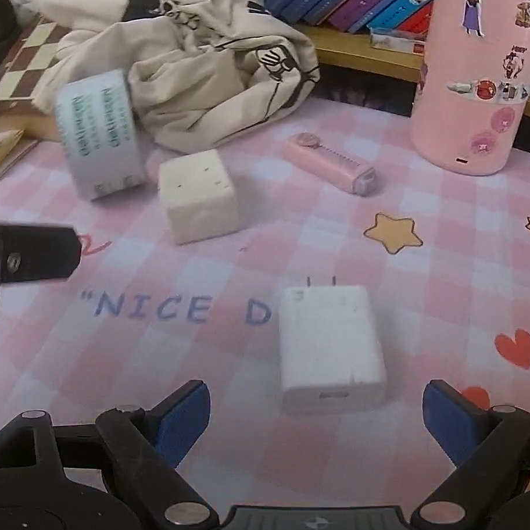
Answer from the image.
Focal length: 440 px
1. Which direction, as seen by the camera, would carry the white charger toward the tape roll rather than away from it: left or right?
Left.
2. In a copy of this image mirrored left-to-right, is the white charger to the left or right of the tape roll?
Left.
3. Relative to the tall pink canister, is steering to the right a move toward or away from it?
Toward.
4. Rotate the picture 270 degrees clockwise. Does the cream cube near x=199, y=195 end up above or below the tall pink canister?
Below.
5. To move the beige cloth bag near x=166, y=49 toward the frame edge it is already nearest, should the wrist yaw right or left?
Right.
